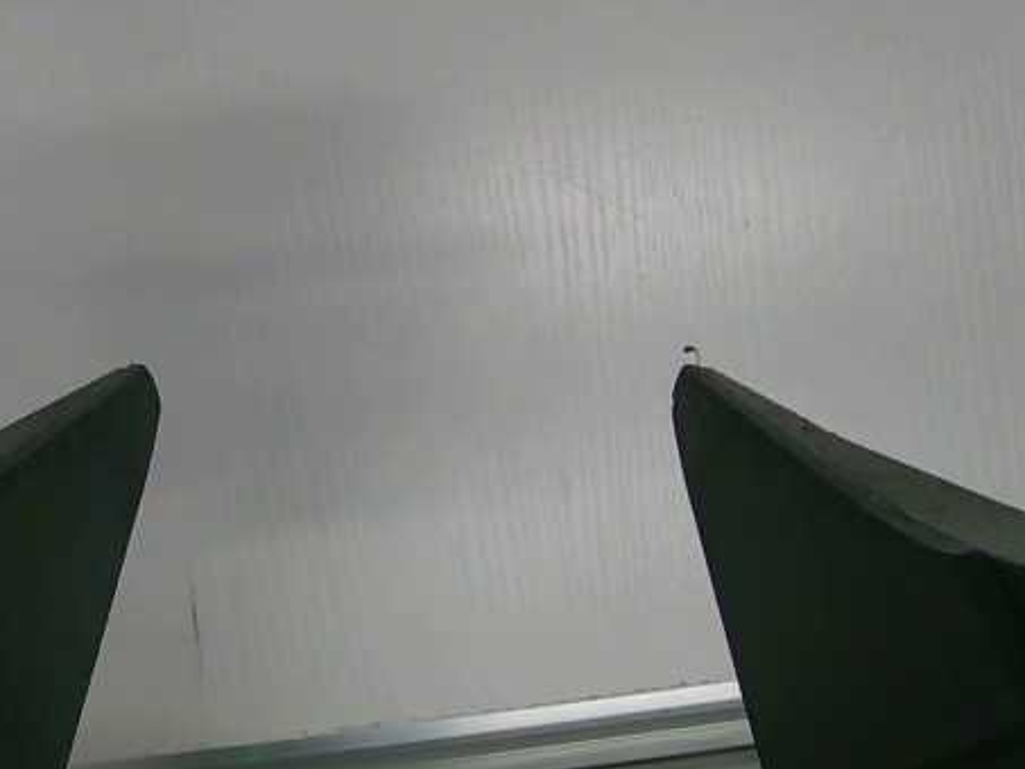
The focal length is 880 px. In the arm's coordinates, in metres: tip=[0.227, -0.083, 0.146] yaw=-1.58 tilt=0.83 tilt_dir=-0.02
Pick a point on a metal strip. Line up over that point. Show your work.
Metal strip: pixel (417, 749)
Spot straight below the gripper: (387, 317)
Offset right in the image ~ 0.009 m
Offset up in the image ~ -0.152 m
Image right, in the arm's axes = (cos(yaw), sin(yaw)) = (cos(-1.58), sin(-1.58)) = (-0.009, -1.000)
Image up, in the arm's axes = (-sin(yaw), cos(yaw)) = (1.000, -0.009)
Move = offset right * image right + offset up * image up = 0.009 * (-0.009, -1.000) + (-0.152) * (1.000, -0.009) = (-0.152, -0.008) m
Target = tip + move = (0.227, -0.083) + (-0.152, -0.008) = (0.075, -0.091) m
Length of the move = sqrt((-0.152)**2 + (-0.008)**2) = 0.152 m
Lined up before moving (within 0.02 m)? 0.152 >= 0.02, so no
